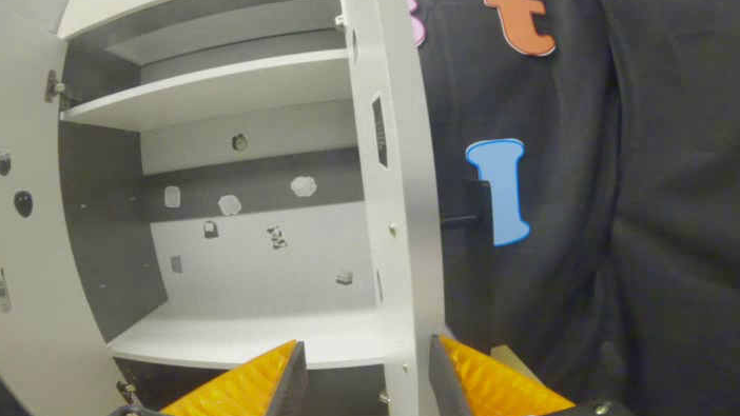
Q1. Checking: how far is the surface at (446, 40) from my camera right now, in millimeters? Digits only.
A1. 721

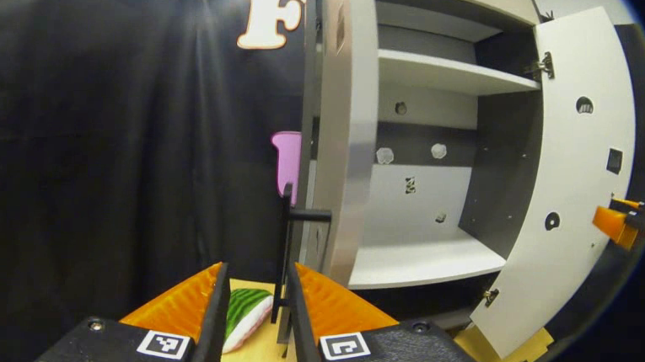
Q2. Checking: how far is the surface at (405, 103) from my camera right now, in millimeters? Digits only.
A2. 574

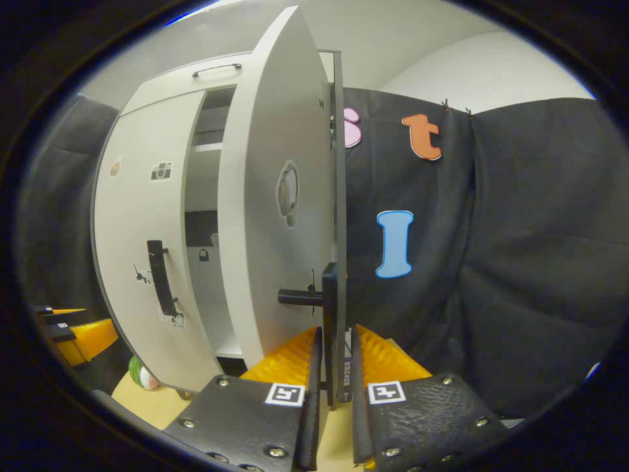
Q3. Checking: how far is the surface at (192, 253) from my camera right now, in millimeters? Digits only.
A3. 515

